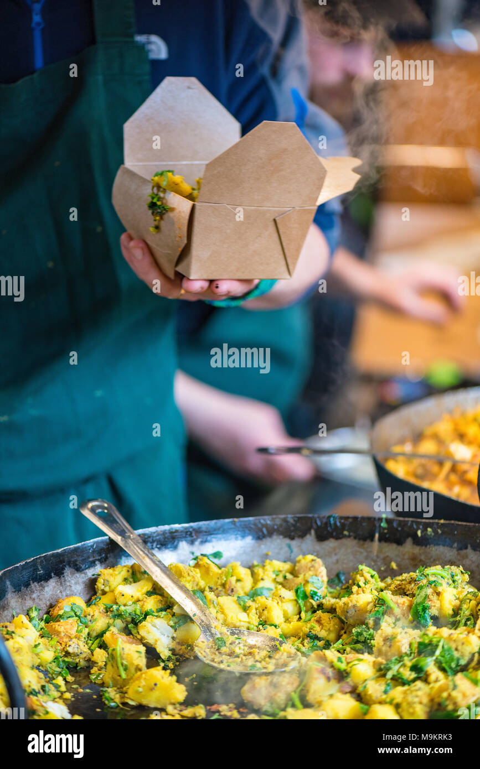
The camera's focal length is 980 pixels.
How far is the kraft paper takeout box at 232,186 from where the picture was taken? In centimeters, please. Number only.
88.4
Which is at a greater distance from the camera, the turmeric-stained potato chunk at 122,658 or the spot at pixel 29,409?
spot at pixel 29,409
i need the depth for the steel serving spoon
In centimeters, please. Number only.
81.0
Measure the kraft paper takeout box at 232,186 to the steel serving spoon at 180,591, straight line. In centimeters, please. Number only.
35.9
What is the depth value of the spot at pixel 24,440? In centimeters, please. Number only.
115.6
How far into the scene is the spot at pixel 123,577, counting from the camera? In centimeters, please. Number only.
84.6
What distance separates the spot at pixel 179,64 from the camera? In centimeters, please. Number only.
122.0
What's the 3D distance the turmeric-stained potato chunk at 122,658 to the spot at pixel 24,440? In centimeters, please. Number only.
44.9
